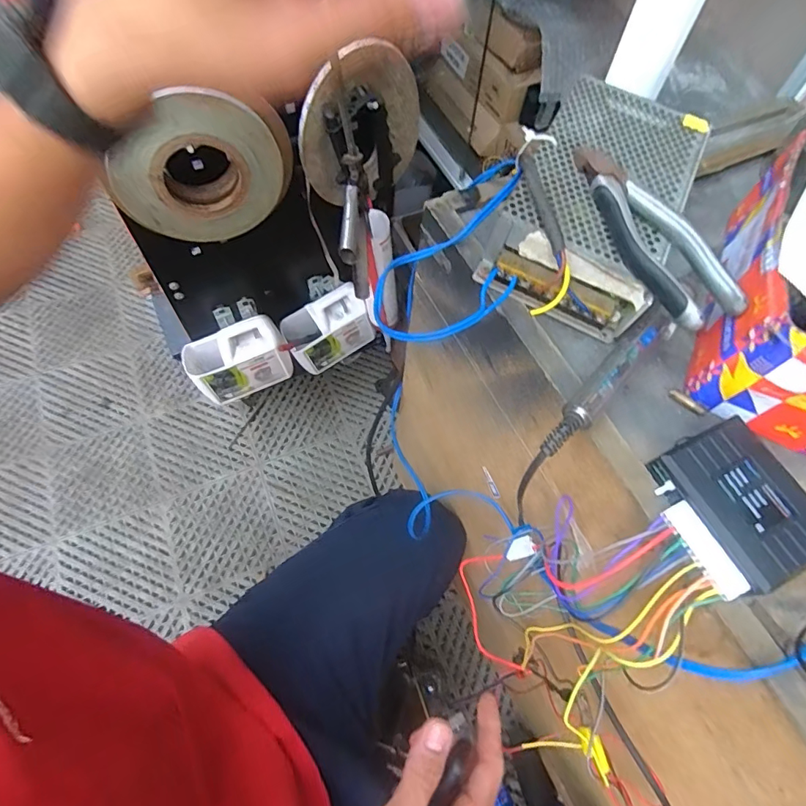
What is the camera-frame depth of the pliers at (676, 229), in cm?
30.7
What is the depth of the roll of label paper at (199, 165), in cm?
49.9
